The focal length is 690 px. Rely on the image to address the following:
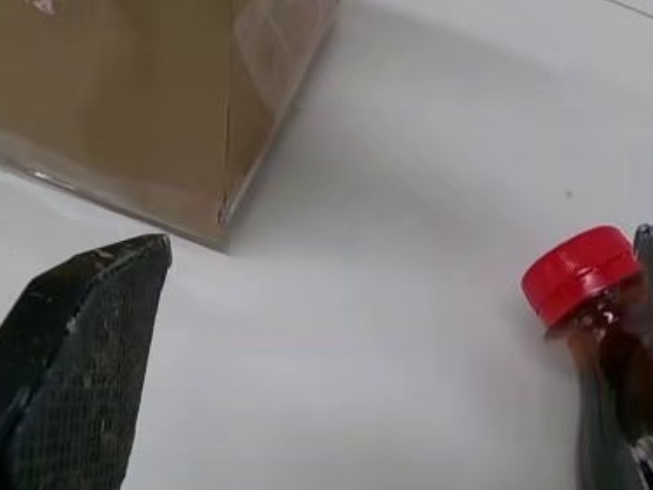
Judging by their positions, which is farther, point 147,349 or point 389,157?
point 389,157

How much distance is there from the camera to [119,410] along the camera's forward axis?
0.084 m

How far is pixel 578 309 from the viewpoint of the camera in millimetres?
182

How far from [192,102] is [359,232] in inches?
3.03

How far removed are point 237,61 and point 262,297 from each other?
0.075 metres

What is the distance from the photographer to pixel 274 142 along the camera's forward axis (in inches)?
9.27

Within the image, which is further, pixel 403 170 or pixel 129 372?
pixel 403 170

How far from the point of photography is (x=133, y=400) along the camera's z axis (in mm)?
90

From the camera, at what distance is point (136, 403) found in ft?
0.299

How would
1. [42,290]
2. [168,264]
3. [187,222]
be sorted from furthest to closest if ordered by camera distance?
[187,222] > [168,264] > [42,290]

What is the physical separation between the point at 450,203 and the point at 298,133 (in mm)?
57

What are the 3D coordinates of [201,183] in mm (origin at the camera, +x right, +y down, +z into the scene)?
(-34, -17, 190)

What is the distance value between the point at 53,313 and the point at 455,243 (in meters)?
0.166

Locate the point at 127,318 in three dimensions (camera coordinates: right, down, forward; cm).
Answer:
(-2.5, 0.9, 8.7)

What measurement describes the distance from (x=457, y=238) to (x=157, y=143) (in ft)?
0.327

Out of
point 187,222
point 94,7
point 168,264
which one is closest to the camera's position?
point 168,264

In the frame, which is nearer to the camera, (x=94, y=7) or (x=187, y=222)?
(x=94, y=7)

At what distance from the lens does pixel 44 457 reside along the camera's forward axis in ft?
0.213

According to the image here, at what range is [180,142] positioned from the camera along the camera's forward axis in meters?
0.179

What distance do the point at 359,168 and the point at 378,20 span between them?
79 millimetres

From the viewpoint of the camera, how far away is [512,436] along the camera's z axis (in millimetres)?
190

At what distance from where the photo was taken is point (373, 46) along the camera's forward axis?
269 mm

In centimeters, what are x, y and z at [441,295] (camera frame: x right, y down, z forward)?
(3.5, 1.5, 21.2)
